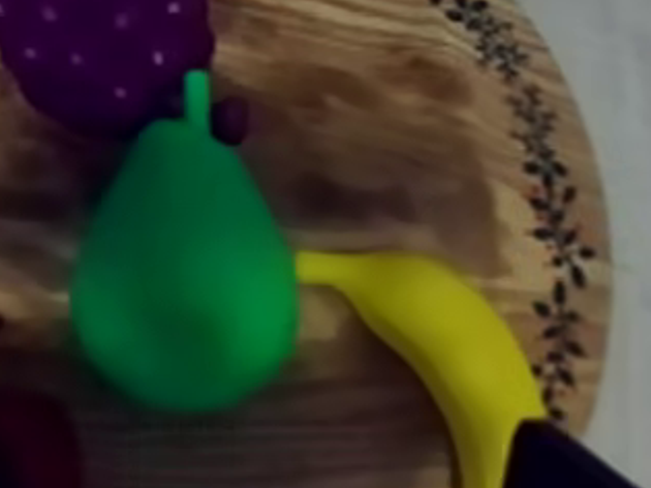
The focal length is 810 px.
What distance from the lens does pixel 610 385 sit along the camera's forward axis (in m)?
0.29

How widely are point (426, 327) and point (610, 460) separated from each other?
0.11 metres

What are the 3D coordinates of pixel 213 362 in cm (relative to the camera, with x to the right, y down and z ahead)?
(-2.9, 3.1, 20.6)

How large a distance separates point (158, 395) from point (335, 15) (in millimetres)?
147

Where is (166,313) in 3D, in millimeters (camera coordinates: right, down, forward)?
(-41, 18, 202)

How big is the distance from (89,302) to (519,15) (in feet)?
0.63

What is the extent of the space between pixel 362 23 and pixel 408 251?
0.08m

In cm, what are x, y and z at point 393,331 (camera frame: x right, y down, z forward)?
(2.1, 2.7, 24.9)

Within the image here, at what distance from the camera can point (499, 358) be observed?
0.24m

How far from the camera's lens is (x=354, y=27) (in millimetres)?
278

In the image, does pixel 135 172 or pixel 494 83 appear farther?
pixel 494 83

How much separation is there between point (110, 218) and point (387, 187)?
0.335 ft

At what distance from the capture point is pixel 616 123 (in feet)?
1.00

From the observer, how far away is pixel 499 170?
283 millimetres

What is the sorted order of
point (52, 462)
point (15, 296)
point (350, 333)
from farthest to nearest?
point (350, 333), point (15, 296), point (52, 462)

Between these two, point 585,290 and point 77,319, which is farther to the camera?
point 585,290

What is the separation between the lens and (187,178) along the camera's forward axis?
21.1 centimetres

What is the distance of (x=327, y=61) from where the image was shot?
0.898ft

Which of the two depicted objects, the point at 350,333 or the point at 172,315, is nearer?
the point at 172,315

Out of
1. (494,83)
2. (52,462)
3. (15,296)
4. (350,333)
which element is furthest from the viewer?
(494,83)

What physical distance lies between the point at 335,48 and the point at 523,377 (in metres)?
0.13

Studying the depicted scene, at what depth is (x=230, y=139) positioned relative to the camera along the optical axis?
0.745 feet

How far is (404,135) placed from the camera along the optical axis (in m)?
0.28
